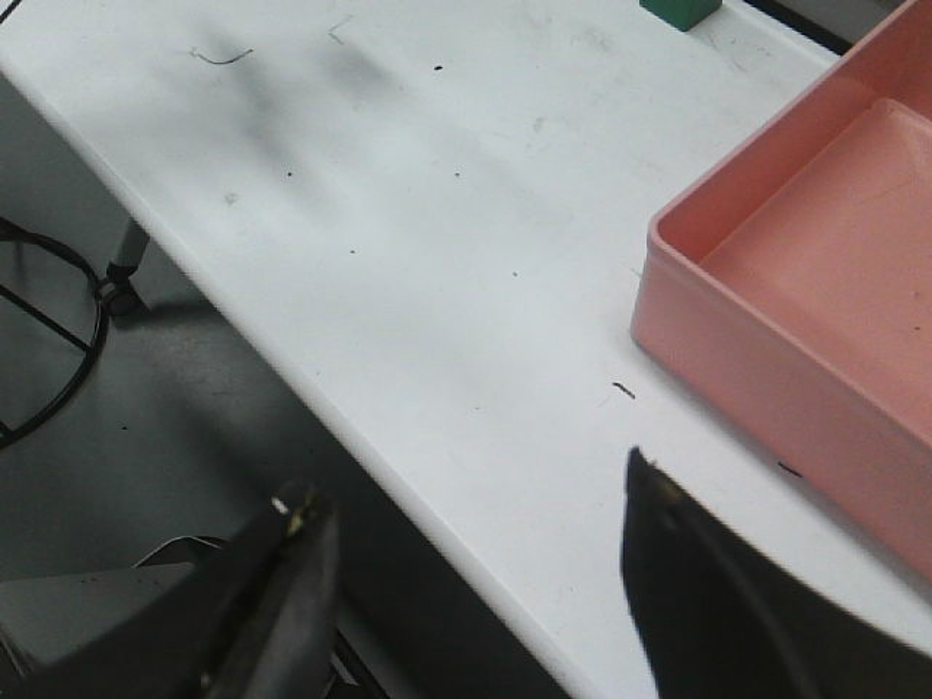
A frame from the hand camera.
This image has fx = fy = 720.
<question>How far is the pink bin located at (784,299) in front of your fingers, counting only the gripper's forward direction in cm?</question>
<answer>approx. 33.1 cm</answer>
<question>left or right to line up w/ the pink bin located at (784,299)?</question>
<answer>right</answer>
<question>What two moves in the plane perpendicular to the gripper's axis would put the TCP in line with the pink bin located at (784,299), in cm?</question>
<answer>right 19.5 cm, then down 6.7 cm</answer>
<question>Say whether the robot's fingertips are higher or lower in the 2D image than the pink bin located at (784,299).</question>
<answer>lower</answer>
